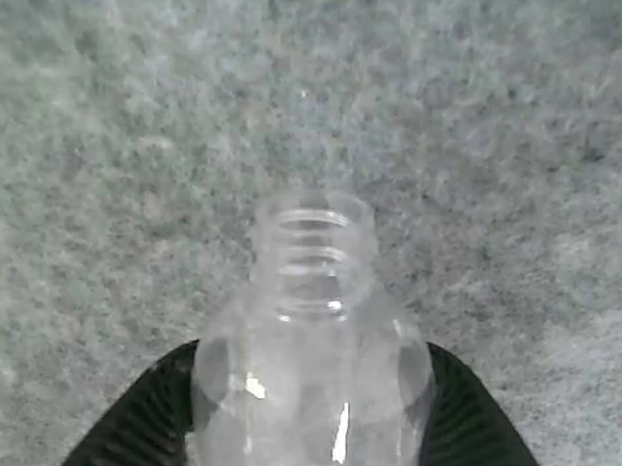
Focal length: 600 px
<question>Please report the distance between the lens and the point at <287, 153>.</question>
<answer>11.6 cm</answer>
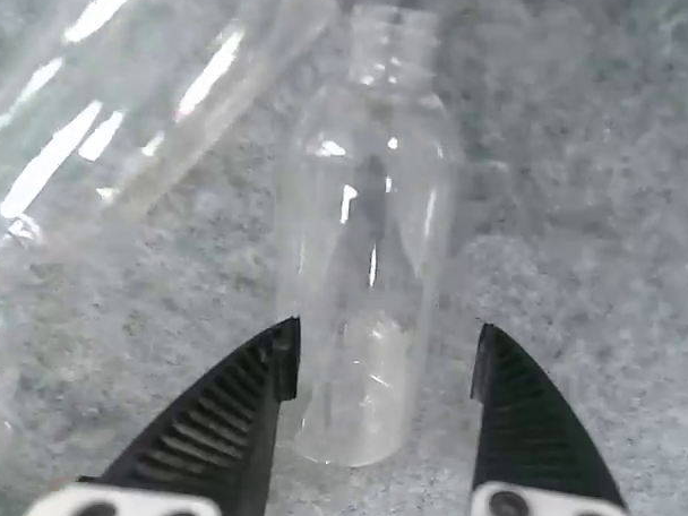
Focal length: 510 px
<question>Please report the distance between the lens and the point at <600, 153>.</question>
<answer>13.7 cm</answer>
